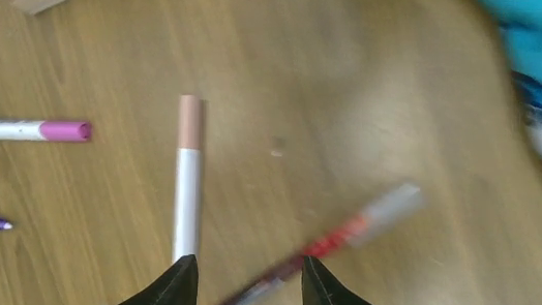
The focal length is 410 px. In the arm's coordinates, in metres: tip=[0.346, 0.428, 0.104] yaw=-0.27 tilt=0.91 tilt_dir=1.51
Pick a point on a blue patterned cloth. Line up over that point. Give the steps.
Blue patterned cloth: at (539, 1)
Where the gripper would land: (290, 248)
Gap right in the image ≈ 0.111 m
Gap up in the image ≈ 0.103 m
Image right, in the arm's axes = (cos(yaw), sin(yaw)) = (cos(-0.27), sin(-0.27)) = (0.964, -0.267)
Image up, in the arm's axes = (-sin(yaw), cos(yaw)) = (0.267, 0.964)
Move = gap right × image right + gap up × image up = 0.111 × (0.964, -0.267) + 0.103 × (0.267, 0.964) = (0.135, 0.070) m
Goal = tip + move = (0.346, 0.428) + (0.135, 0.070) = (0.481, 0.498) m
Distance to move = √(0.135² + 0.070²) = 0.152 m
Already lined up (within 0.02 m)? 0.152 ≥ 0.02, so no
